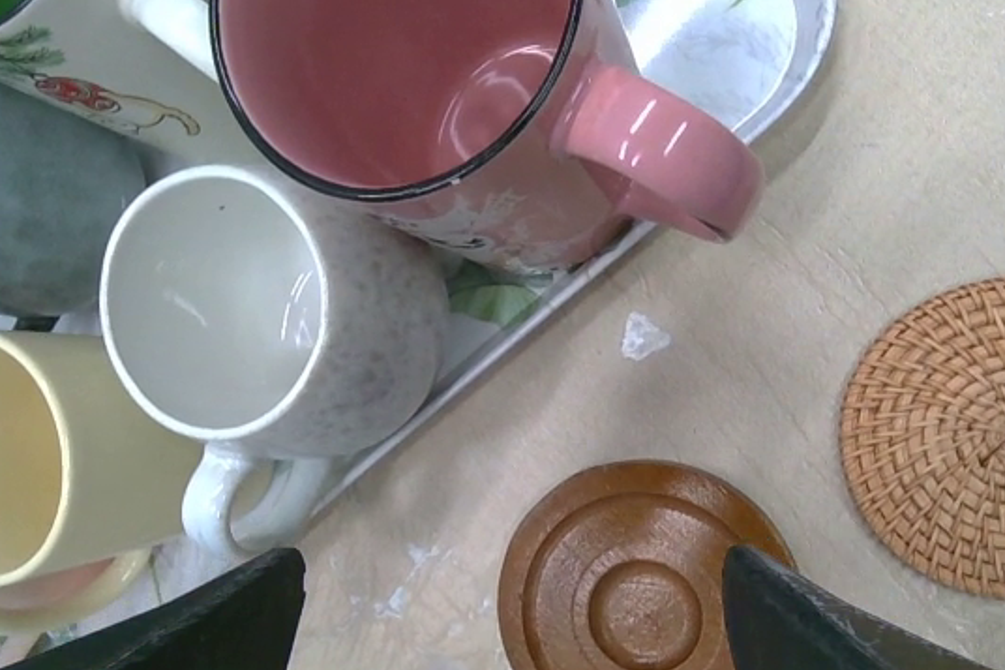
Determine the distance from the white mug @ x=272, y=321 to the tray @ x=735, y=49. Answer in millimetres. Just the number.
193
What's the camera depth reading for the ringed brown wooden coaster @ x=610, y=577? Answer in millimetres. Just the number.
262
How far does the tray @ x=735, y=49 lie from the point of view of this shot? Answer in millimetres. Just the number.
244
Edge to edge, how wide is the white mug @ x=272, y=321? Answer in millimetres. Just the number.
100
